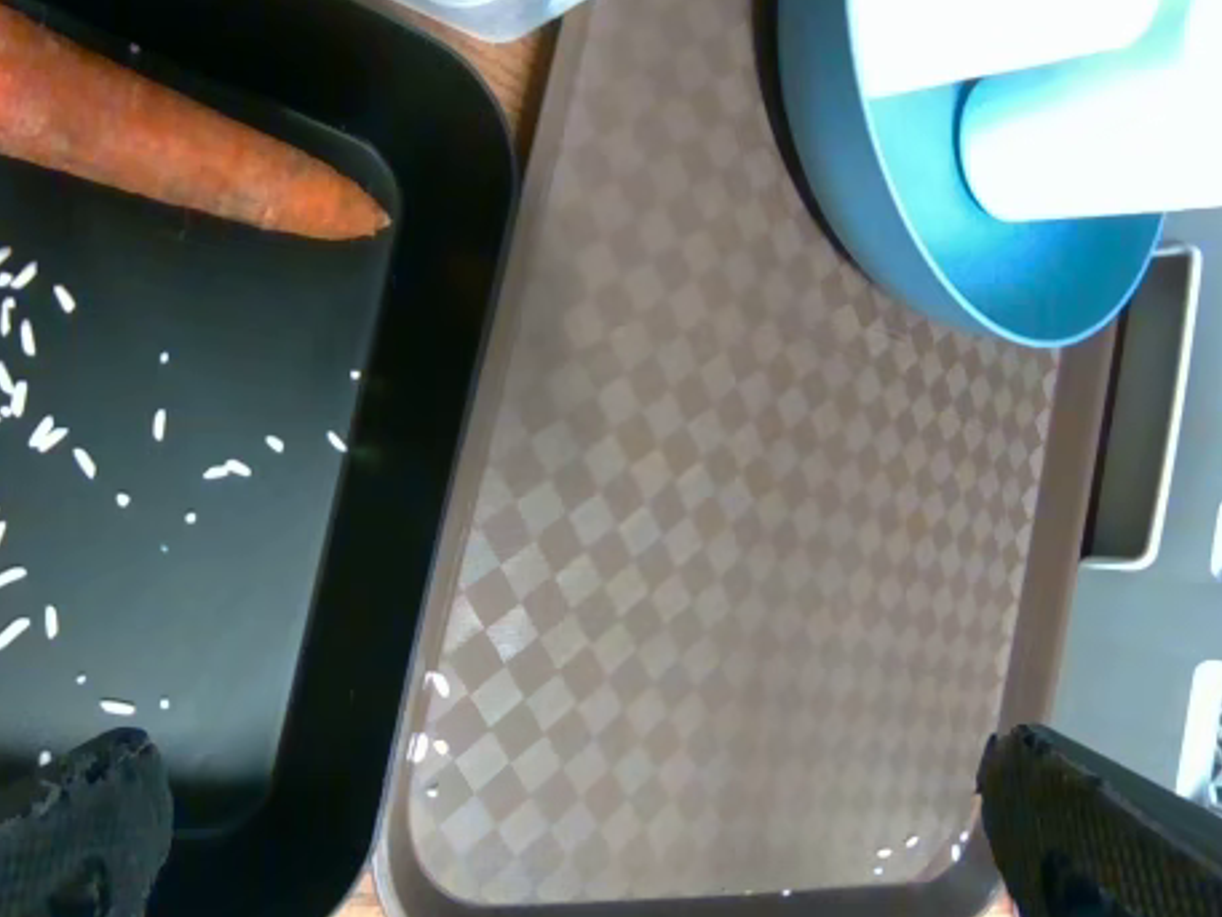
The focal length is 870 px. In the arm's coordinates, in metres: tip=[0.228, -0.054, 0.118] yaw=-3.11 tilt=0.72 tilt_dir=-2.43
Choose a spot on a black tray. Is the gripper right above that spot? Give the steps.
Black tray: pixel (311, 65)
Going straight down, the gripper lands at: (259, 601)
Gap right in the image ≈ 0.006 m
Gap up in the image ≈ 0.116 m
Image right, in the arm's axes = (cos(yaw), sin(yaw)) = (cos(-3.11), sin(-3.11)) = (-1.000, -0.032)
Image up, in the arm's axes = (-sin(yaw), cos(yaw)) = (0.032, -1.000)
Move = gap right × image right + gap up × image up = 0.006 × (-1.000, -0.032) + 0.116 × (0.032, -1.000) = (-0.002, -0.116) m
Goal = tip + move = (0.228, -0.054) + (-0.002, -0.116) = (0.226, -0.170) m
Distance to move = √((-0.002)² + (-0.116)²) = 0.116 m
Lined up (within 0.02 m)? 0.116 ≥ 0.02, so no
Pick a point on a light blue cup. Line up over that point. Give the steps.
Light blue cup: pixel (1030, 282)
Going straight down, the gripper lands at: (259, 601)
Gap right in the image ≈ 0.276 m
Gap up in the image ≈ 0.100 m
Image right, in the arm's axes = (cos(yaw), sin(yaw)) = (cos(-3.11), sin(-3.11)) = (-1.000, -0.032)
Image up, in the arm's axes = (-sin(yaw), cos(yaw)) = (0.032, -1.000)
Move = gap right × image right + gap up × image up = 0.276 × (-1.000, -0.032) + 0.100 × (0.032, -1.000) = (-0.273, -0.109) m
Goal = tip + move = (0.228, -0.054) + (-0.273, -0.109) = (-0.045, -0.163) m
Distance to move = √((-0.273)² + (-0.109)²) = 0.294 m
Lined up to begin with (within 0.02 m)? 0.294 ≥ 0.02, so no
